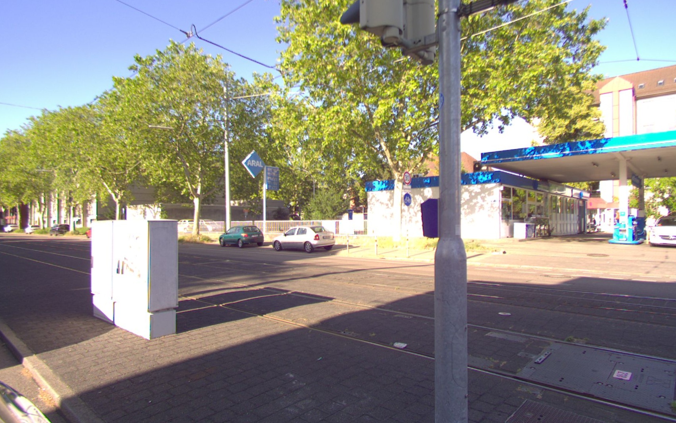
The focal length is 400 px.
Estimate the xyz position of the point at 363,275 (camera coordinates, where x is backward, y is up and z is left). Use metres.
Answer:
(-10.31, -1.60, -0.68)

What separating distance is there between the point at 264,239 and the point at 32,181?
49.7 metres

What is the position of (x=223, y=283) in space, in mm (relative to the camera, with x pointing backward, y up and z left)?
(-9277, -1641, 2679)

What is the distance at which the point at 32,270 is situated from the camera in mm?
12447

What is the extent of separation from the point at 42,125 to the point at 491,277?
60.3 meters

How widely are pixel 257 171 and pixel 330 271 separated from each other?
70.0ft

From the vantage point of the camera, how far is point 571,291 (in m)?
7.64

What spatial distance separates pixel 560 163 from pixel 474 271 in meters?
14.9

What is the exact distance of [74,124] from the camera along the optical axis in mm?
39745

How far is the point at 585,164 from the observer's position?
77.6 ft

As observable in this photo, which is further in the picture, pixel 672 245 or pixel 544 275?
pixel 672 245

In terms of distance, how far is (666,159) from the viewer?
21.7 m

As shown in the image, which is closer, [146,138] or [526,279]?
[526,279]

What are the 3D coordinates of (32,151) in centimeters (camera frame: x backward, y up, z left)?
(-5404, 776, 4103)

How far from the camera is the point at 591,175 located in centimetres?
2910

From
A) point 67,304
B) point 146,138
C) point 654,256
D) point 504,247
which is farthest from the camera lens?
point 146,138

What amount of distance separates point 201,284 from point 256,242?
17.2 metres

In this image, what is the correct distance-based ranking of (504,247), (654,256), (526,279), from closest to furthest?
(526,279) → (654,256) → (504,247)

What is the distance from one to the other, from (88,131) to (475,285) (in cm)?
4091

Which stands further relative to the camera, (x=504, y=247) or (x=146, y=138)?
(x=146, y=138)

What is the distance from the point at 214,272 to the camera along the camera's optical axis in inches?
441

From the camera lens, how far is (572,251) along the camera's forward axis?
1713cm

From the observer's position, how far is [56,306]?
673 centimetres
